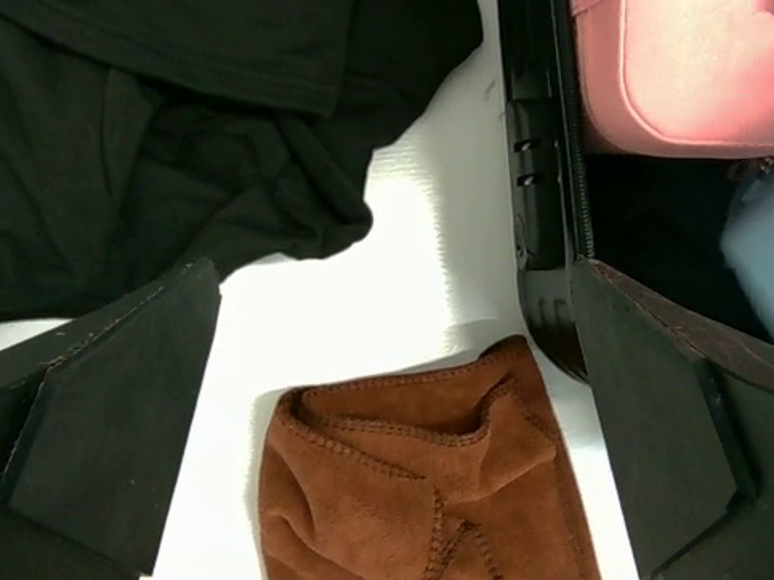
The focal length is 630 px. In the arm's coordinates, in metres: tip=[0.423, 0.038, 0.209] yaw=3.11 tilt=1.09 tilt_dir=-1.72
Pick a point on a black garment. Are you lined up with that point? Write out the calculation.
Black garment: at (143, 20)
Going straight down, the gripper lands at: (332, 305)
Gap right in the image ≈ -0.094 m
Gap up in the image ≈ 0.132 m
Image right, in the arm's axes = (cos(yaw), sin(yaw)) = (cos(3.11), sin(3.11)) = (-1.000, 0.032)
Image up, in the arm's axes = (-sin(yaw), cos(yaw)) = (-0.032, -1.000)
Move = gap right * image right + gap up * image up = -0.094 * (-1.000, 0.032) + 0.132 * (-0.032, -1.000) = (0.090, -0.135) m
Goal = tip + move = (0.423, 0.038) + (0.090, -0.135) = (0.513, -0.097) m
Distance to move = sqrt(0.090^2 + (-0.135)^2) = 0.162 m
Lined up (within 0.02 m)? 0.162 >= 0.02, so no
